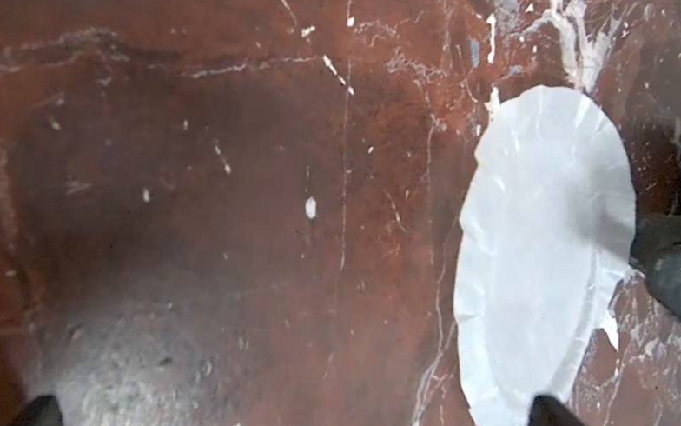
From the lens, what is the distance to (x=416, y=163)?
17.1 cm

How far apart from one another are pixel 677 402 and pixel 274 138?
0.316m

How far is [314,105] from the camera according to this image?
0.141m

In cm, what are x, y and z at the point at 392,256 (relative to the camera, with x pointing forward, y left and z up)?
(17.0, -1.4, -1.0)

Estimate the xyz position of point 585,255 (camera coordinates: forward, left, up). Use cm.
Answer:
(25.6, -9.9, -1.3)

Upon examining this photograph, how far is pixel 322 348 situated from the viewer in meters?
0.156

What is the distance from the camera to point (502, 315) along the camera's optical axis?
215 mm

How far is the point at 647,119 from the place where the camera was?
0.942ft

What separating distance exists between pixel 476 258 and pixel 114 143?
12.9cm

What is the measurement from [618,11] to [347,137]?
170 mm

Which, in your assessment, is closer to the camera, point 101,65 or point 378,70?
point 101,65

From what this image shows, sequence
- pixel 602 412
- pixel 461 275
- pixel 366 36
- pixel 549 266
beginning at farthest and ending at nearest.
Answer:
pixel 602 412 > pixel 549 266 > pixel 461 275 > pixel 366 36

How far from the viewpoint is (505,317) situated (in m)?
0.217

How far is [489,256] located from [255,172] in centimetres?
10.2

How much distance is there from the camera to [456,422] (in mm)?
204

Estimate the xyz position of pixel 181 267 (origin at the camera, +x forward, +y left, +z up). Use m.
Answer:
(0.123, 0.033, -0.010)

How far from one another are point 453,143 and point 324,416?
0.266ft

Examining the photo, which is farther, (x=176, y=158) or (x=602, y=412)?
(x=602, y=412)

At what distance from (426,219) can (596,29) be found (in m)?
0.125

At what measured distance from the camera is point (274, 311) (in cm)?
14.3

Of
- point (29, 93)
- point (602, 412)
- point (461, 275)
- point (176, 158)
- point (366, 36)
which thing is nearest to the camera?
point (29, 93)

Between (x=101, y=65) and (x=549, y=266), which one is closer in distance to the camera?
(x=101, y=65)

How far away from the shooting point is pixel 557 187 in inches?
9.15
